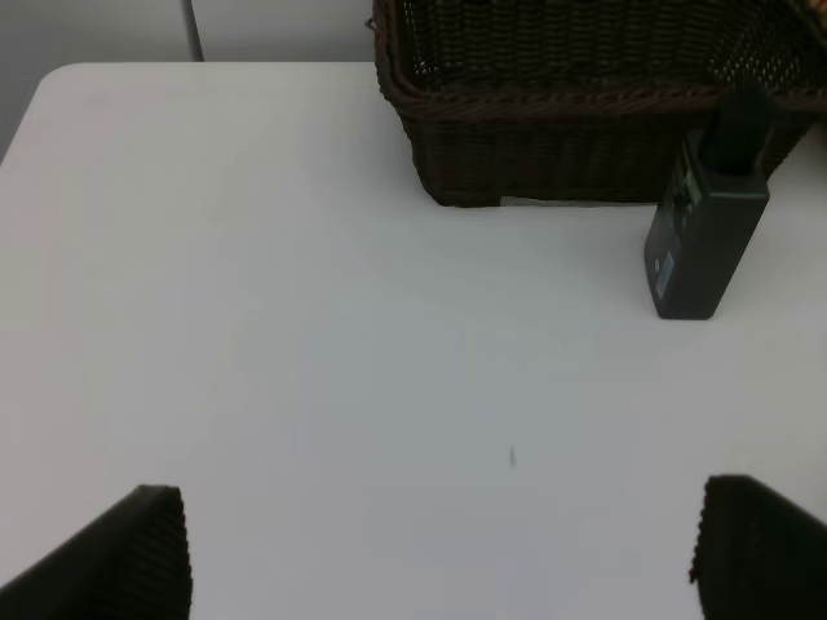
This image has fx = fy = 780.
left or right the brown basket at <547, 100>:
Right.
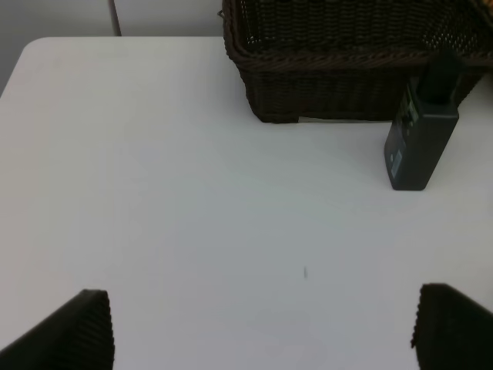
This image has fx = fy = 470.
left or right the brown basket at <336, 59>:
Right.
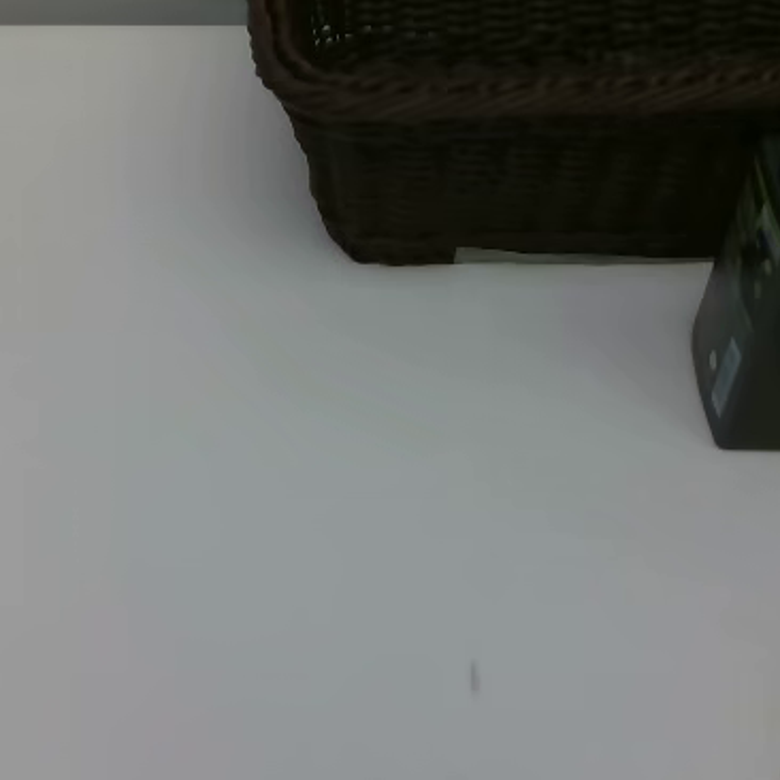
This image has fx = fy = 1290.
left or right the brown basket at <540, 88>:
Right.
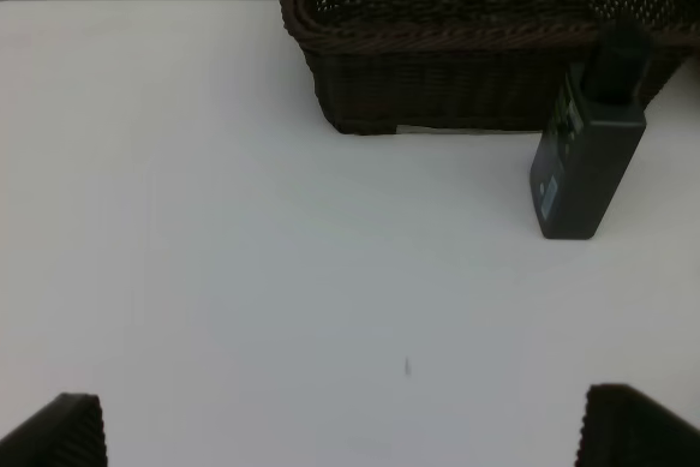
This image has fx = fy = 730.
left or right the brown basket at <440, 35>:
Right.
